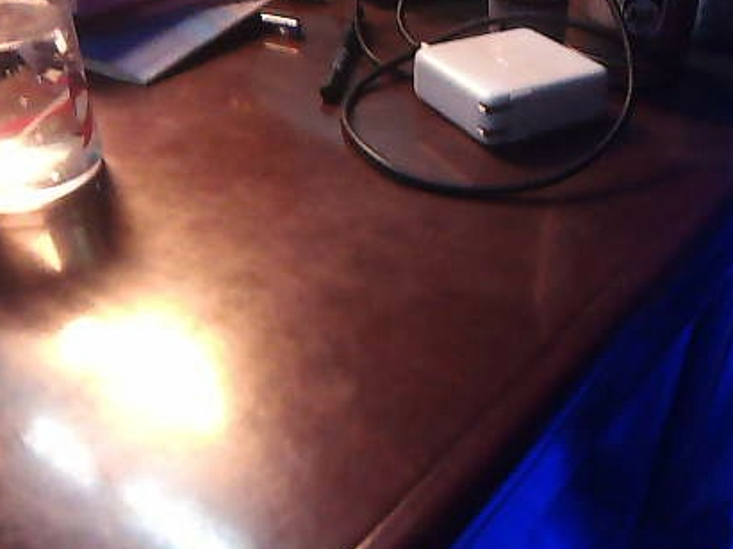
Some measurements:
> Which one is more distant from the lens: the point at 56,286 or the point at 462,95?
The point at 462,95
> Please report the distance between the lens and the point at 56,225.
35.7 centimeters
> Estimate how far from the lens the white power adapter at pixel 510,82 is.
40.7 centimeters
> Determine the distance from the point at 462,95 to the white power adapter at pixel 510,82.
2.5 centimeters
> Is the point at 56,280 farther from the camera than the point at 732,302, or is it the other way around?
The point at 732,302
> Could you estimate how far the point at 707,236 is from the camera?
35.0 centimeters
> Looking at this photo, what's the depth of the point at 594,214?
35.7 centimeters
